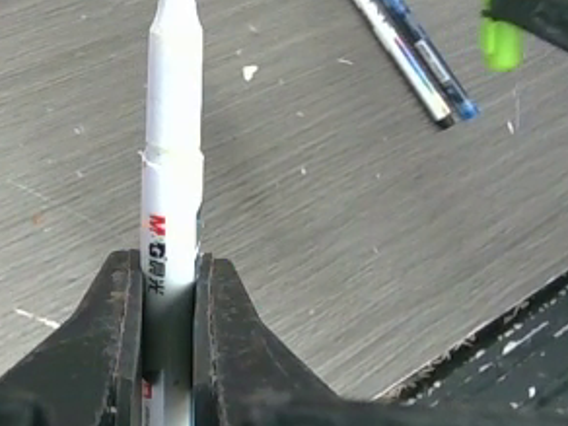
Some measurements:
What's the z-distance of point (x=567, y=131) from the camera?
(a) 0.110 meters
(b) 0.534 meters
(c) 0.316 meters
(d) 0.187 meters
b
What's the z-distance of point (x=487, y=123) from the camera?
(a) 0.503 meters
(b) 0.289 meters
a
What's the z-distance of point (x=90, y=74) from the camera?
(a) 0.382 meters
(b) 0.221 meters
a
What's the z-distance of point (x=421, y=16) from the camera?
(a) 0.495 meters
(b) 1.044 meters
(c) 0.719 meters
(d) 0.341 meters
a
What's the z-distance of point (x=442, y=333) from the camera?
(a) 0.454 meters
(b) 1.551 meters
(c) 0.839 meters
a
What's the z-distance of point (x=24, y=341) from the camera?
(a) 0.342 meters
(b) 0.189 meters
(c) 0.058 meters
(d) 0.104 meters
a
